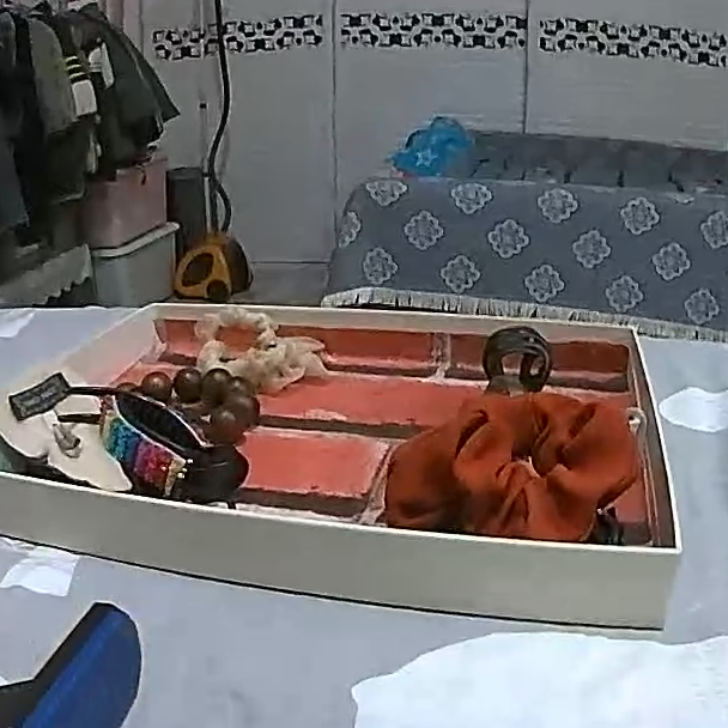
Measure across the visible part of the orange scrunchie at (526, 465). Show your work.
Physical span ≈ 9.6 cm
Edge pixels: (394, 453), (637, 474)
Apparent span = √((637 - 394)² + (474 - 453)²) = 244 px
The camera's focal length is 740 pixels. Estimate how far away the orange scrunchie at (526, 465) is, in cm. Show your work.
Distance from the camera = focal length × physical span / apparent span = 740 × 9.6 / 244 = 29.1 cm
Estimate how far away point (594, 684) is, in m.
0.226
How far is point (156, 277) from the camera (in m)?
3.126
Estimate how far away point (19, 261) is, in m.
2.180
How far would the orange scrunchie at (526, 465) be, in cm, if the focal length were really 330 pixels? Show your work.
Distance from the camera = focal length × physical span / apparent span = 330 × 9.6 / 244 = 13.0 cm
